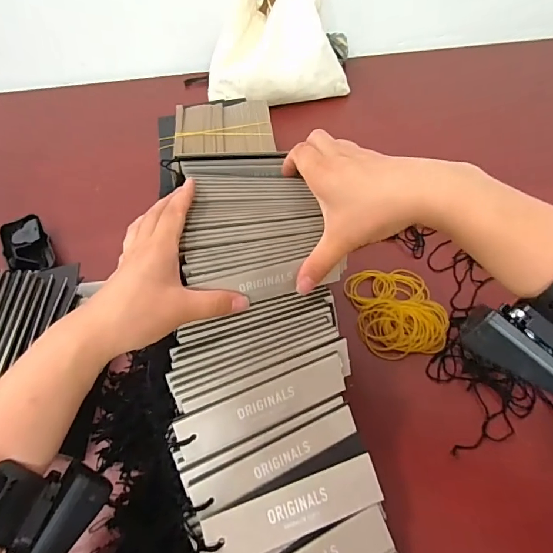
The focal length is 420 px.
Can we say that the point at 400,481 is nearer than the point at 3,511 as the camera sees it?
No

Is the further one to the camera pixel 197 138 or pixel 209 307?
pixel 197 138

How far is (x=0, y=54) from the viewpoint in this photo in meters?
0.781

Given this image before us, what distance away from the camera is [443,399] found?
0.410 meters

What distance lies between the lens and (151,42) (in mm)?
837

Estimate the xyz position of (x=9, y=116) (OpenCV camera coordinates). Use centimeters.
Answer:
(-56.2, -33.7, 82.7)

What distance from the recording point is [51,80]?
0.816 metres

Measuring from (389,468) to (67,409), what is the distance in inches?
10.45

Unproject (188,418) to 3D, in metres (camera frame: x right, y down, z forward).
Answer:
(-0.060, 0.094, 0.289)

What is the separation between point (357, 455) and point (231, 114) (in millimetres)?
365

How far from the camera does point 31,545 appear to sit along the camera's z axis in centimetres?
24.9

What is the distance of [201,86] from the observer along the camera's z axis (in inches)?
31.39

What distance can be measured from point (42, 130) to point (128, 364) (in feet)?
2.012

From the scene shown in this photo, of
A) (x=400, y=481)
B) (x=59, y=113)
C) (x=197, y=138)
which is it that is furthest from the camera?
(x=59, y=113)

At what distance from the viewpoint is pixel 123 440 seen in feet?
1.233

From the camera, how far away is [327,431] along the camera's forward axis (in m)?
0.320

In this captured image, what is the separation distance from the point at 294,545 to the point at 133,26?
909mm

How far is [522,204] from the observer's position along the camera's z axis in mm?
250

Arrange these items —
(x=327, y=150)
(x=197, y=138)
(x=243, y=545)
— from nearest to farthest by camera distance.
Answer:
1. (x=243, y=545)
2. (x=327, y=150)
3. (x=197, y=138)

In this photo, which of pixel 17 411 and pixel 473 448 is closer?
pixel 17 411

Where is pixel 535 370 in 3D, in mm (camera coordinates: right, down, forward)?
(156, 56, 270)

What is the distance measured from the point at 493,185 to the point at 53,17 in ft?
2.835

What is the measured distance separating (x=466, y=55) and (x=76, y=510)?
42.37 inches
